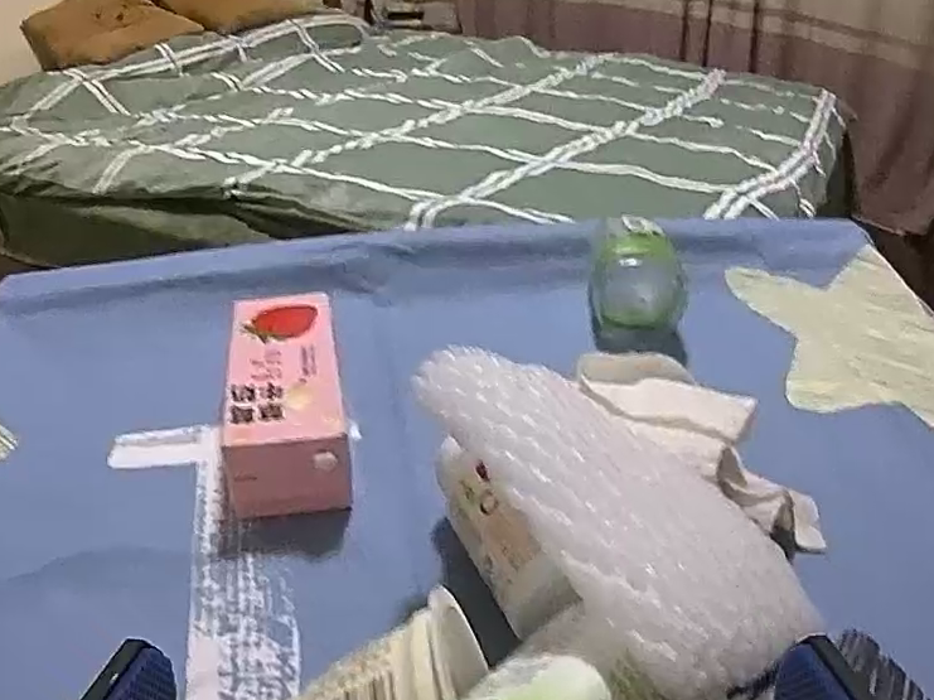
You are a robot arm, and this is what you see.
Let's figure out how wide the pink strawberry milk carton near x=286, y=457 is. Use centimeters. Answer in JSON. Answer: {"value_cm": 4.9}
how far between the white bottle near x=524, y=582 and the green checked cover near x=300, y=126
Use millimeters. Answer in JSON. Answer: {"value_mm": 1440}
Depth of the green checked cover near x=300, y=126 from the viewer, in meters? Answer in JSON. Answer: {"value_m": 1.457}
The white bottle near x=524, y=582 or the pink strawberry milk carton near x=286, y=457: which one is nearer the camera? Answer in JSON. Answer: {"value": "white bottle"}
